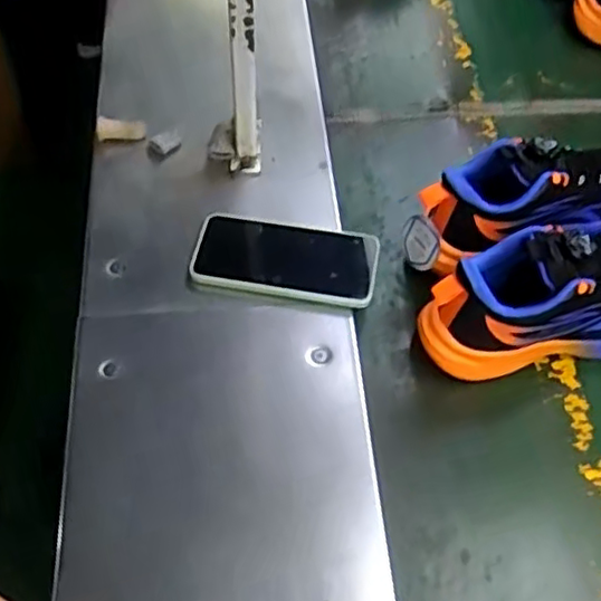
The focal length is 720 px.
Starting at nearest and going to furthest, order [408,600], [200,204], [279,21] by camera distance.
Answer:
[408,600] → [200,204] → [279,21]

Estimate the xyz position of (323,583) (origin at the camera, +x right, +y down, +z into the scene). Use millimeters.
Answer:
(16, 200, 504)

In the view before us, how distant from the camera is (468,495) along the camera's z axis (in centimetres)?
56.7

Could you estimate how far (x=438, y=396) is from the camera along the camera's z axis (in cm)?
61.2

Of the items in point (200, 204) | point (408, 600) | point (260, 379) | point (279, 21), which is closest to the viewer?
point (408, 600)

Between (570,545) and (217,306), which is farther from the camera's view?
(217,306)

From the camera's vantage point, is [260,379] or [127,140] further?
[127,140]

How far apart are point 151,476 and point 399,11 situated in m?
0.686

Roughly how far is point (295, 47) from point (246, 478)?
505 mm

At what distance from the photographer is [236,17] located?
1.931ft

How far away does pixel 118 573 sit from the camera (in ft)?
1.648

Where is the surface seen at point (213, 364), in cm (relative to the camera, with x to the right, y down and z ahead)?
(-7.3, 5.4, 60.3)

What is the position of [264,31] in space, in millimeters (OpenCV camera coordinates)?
(-43, -313, 853)

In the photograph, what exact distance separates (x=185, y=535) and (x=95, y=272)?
25.2 cm

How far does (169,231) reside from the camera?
2.222 ft

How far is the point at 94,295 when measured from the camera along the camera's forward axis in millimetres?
636

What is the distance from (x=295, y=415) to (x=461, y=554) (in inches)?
6.45

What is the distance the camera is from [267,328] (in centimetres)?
61.8

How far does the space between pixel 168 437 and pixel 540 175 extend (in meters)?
0.370

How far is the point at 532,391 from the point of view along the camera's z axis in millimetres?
613

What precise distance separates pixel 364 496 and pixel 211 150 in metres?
0.373

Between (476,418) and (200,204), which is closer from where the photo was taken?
(476,418)

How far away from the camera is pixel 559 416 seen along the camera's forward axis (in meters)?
0.602
